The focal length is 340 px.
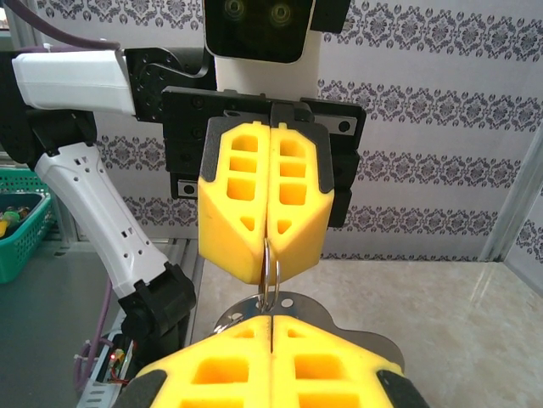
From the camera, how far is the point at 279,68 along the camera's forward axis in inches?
6.46

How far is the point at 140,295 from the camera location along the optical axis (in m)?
0.40

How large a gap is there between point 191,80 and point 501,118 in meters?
0.72

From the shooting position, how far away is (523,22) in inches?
24.28

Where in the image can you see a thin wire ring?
(270, 274)

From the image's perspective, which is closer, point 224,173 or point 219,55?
point 224,173

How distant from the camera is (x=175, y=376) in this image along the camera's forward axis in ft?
0.20

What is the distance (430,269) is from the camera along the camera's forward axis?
754 millimetres

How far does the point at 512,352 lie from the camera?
55.6cm

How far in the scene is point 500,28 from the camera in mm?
618

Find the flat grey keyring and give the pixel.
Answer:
[316, 314]

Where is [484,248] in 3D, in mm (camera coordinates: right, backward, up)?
(553, -861, -107)

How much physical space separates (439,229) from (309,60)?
78.3cm

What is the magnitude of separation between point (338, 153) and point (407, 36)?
56.2 centimetres

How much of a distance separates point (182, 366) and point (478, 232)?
94.4 cm

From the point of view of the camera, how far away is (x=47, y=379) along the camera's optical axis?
448mm

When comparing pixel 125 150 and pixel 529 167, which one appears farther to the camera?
pixel 529 167

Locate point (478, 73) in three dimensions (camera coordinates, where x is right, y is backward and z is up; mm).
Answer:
(408, -653, 265)

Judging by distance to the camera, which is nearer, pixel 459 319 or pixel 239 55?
pixel 239 55

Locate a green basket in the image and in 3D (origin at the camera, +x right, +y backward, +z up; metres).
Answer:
(21,229), at (-0.447, -0.590, -0.040)
